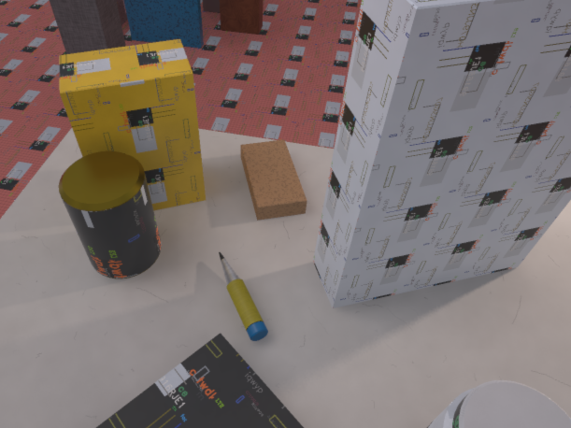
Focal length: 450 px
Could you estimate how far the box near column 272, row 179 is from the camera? Approx. 51.6 cm.
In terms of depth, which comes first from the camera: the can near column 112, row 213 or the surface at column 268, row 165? The can near column 112, row 213.
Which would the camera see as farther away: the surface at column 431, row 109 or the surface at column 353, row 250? The surface at column 353, row 250.
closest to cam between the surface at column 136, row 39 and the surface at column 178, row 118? The surface at column 178, row 118.
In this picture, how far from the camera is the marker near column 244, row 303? Approx. 41.4 cm.
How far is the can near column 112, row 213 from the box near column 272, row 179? Approx. 20.0 cm.
